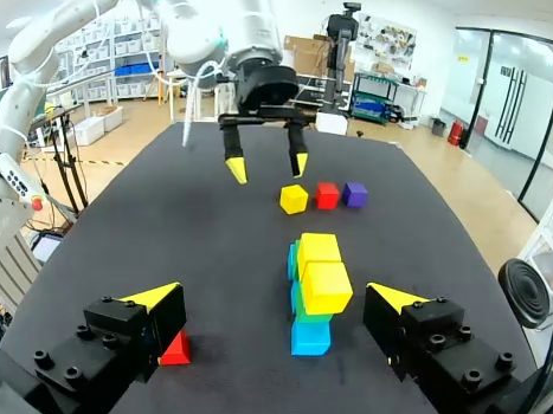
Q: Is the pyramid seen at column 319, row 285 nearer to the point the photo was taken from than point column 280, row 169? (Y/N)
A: Y.
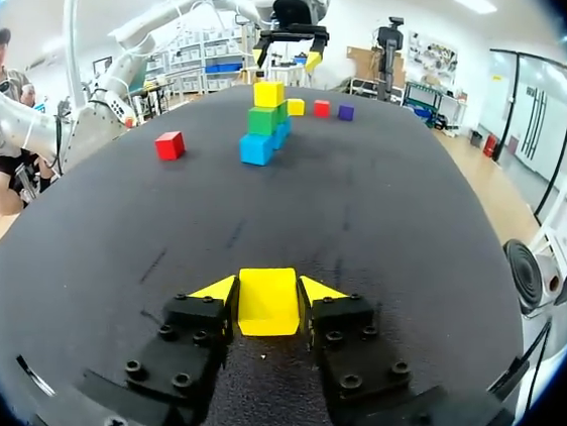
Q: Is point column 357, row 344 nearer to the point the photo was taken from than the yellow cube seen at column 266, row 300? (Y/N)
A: Y.
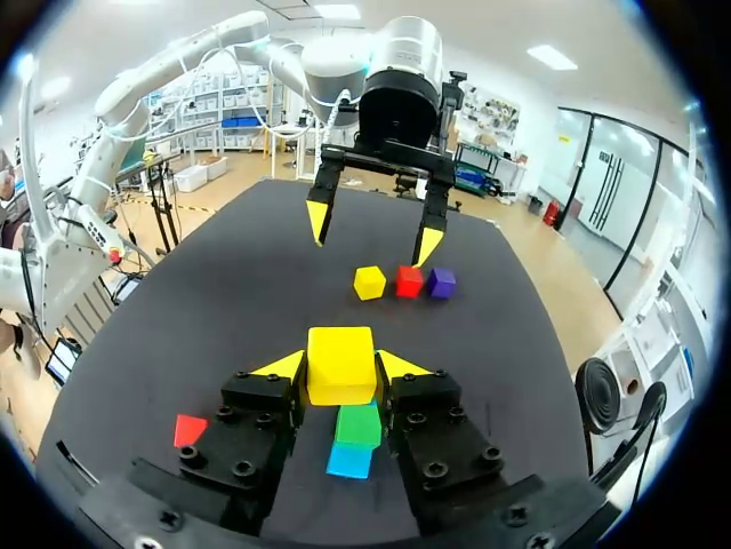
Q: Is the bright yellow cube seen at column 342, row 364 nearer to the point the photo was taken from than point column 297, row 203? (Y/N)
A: Y.
